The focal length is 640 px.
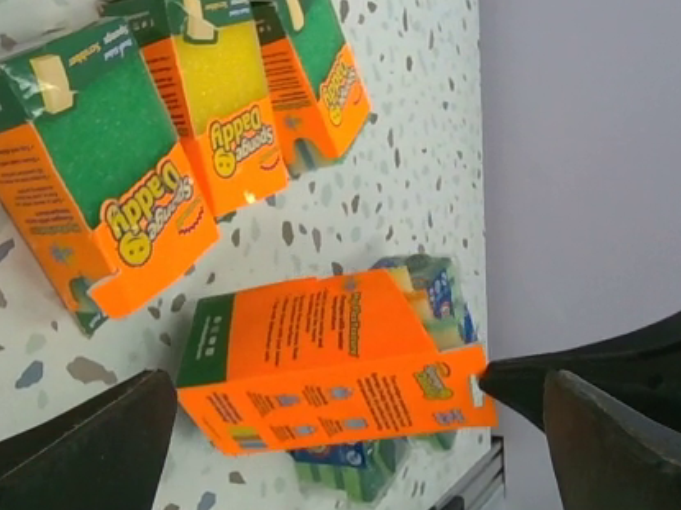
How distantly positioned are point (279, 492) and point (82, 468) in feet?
1.262

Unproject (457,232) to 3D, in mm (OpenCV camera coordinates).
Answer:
(148, -29, 803)

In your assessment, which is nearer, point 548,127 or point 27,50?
point 27,50

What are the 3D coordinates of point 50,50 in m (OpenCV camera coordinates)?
(-0.114, -0.081, 0.262)

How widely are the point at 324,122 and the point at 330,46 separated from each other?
5.6cm

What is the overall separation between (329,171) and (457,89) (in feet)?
1.172

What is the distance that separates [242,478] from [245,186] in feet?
0.649

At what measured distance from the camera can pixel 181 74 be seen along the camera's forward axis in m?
0.328

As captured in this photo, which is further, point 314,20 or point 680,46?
point 680,46

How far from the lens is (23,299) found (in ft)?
0.987

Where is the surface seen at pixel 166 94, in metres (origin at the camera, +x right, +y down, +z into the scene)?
(-0.088, -0.081, 0.334)

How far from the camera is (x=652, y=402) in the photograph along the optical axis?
270 mm

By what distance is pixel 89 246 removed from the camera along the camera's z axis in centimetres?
28.0

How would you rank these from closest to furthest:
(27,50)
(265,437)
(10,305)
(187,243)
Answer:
(27,50) → (10,305) → (187,243) → (265,437)

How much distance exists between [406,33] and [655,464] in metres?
0.655

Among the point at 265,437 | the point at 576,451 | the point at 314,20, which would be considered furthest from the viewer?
the point at 314,20

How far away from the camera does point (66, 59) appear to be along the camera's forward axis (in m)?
0.267

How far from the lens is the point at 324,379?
1.049 ft

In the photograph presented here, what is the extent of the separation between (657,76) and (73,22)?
75.3 centimetres

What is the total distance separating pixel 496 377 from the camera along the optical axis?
306mm

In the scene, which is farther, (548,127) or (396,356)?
(548,127)

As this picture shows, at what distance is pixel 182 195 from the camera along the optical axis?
12.70 inches

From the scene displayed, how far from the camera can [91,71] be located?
278 millimetres
